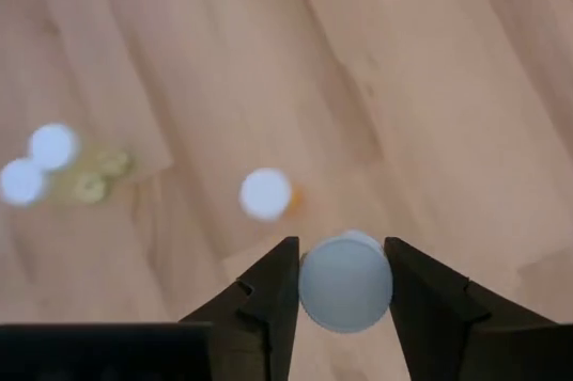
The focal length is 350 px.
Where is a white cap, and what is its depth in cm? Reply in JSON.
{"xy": [55, 142], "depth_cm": 19.7}
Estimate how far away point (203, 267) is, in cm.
24.9
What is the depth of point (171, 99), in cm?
26.0
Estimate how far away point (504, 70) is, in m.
0.239
